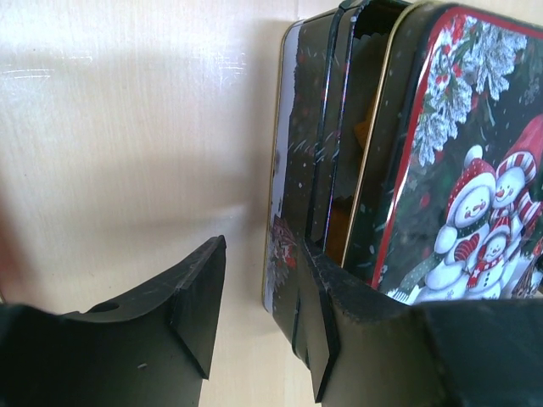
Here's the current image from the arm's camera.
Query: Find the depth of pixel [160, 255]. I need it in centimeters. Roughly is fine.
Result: 17 centimeters
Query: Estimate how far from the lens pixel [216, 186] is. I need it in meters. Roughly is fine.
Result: 0.17 meters
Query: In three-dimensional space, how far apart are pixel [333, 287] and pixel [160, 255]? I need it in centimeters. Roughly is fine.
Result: 11 centimeters
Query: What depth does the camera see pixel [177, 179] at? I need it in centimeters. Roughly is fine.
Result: 16 centimeters
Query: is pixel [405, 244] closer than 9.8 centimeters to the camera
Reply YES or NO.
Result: NO
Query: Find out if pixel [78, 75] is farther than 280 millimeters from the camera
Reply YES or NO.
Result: NO
